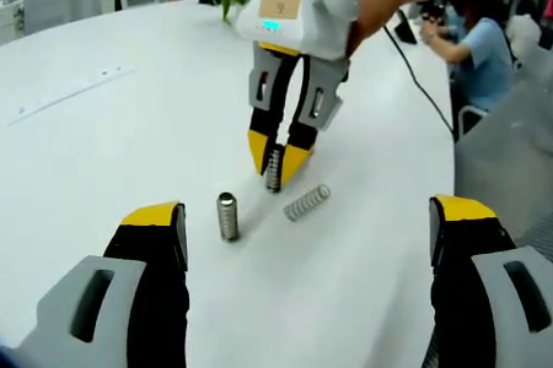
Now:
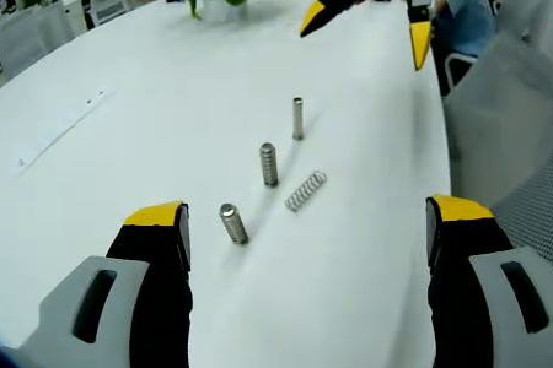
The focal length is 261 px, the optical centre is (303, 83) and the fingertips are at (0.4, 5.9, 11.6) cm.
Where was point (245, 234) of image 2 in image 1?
[239, 232]
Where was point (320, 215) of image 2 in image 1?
[319, 228]
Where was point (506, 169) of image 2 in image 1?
[510, 217]
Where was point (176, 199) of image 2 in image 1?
[173, 197]
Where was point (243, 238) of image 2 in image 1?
[237, 235]
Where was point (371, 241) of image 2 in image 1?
[366, 261]
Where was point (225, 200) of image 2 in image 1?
[225, 190]
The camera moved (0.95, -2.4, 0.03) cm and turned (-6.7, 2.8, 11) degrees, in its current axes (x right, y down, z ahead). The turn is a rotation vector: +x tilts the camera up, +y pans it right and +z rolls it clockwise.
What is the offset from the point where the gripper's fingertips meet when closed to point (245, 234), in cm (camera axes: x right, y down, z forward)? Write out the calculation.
In image 1: (239, 232)
Lens distortion: too large to triangulate
Depth by eye ≈ 20.6 cm
Right of the camera ≈ -5.3 cm
Down from the camera ≈ 13.9 cm
Offset = (right, down, depth) - fingertips = (-5.3, 13.9, 20.6) - (0.4, 5.9, 11.6) = (-5.7, 8.0, 9.0) cm
Would the fingertips close on that exact spot? no
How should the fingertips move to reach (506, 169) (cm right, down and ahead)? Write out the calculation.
In image 1: (510, 217)
Lens distortion: too large to triangulate
Depth by eye ≈ 22.7 cm
Right of the camera ≈ 24.2 cm
Down from the camera ≈ 10.3 cm
Offset = (right, down, depth) - fingertips = (24.2, 10.3, 22.7) - (0.4, 5.9, 11.6) = (23.8, 4.4, 11.1) cm
Would the fingertips close on that exact spot? no
